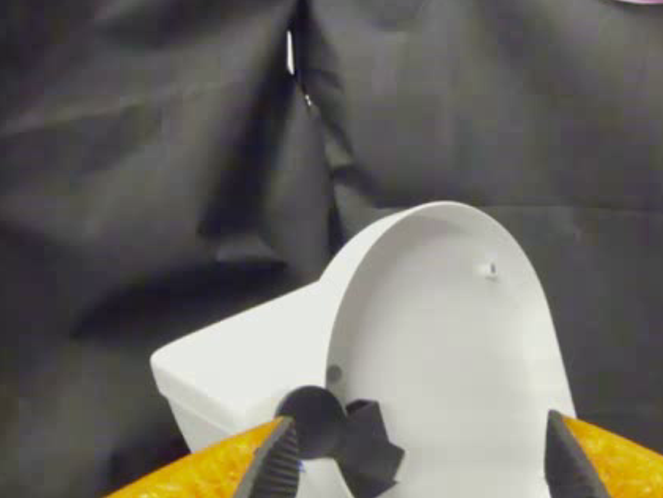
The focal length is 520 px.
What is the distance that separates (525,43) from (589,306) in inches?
17.29

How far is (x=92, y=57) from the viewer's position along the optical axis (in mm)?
468

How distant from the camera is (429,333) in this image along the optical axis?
422 mm

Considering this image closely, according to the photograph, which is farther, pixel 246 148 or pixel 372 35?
pixel 372 35

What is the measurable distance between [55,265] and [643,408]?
2.661ft

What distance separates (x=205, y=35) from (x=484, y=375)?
0.54 meters

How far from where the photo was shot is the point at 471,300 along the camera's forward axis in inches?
18.51

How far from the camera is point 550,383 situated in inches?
20.25

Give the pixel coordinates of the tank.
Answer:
(225, 374)

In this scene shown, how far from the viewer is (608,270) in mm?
639

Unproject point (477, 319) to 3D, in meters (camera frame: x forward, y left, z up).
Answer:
(0.476, -0.138, -0.078)

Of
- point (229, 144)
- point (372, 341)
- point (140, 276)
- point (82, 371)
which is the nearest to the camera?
point (372, 341)

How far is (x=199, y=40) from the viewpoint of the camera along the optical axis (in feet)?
1.82

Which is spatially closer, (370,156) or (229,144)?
(229,144)

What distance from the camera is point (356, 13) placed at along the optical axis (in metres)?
0.71

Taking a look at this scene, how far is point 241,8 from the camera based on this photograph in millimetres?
593

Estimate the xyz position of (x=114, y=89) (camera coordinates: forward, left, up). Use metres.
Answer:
(0.484, 0.235, 0.184)

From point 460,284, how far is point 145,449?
35.6cm
